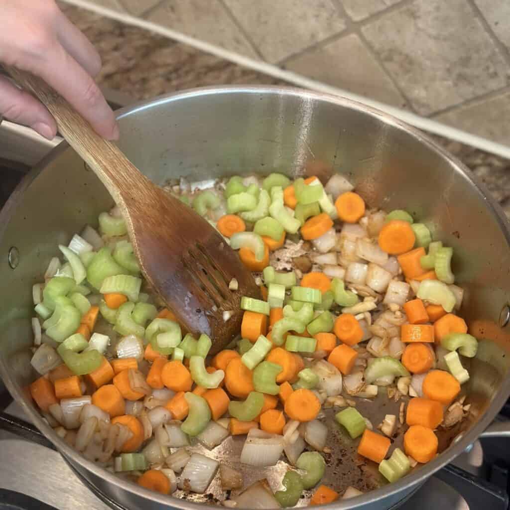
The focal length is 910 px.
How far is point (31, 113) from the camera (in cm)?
51.2
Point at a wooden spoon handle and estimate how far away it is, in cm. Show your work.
Position in the image: (86, 140)
Edge pixels: (7, 65), (133, 189)
Size in the image = √((133 − 7)² + (189 − 65)²) = 177 px
True size ≈ 10.5 cm
Distance = focal length × true size ÷ size in the image = 910 × 10.5 ÷ 177 = 54.0 cm
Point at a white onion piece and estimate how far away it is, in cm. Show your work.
Position in the image: (198, 473)
Edge pixels: (185, 490), (210, 458)
Size in the image = √((210 − 185)² + (490 − 458)²) = 41 px
True size ≈ 2.4 cm
Distance = focal length × true size ÷ size in the image = 910 × 2.4 ÷ 41 = 53.3 cm
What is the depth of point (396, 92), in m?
0.674
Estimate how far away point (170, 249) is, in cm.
56.9
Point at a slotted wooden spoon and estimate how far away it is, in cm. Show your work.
Position in the image: (160, 230)
Edge pixels: (9, 67), (239, 328)
Size in the image = √((239 − 9)² + (328 − 67)²) = 348 px
True size ≈ 21.9 cm
Distance = focal length × true size ÷ size in the image = 910 × 21.9 ÷ 348 = 57.3 cm
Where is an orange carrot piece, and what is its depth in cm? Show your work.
Position in the image: (238, 379)
Edge pixels: (234, 358), (243, 398)
Size in the image = √((243 − 234)² + (398 − 358)²) = 41 px
True size ≈ 2.5 cm
Distance = focal length × true size ÷ size in the image = 910 × 2.5 ÷ 41 = 55.5 cm
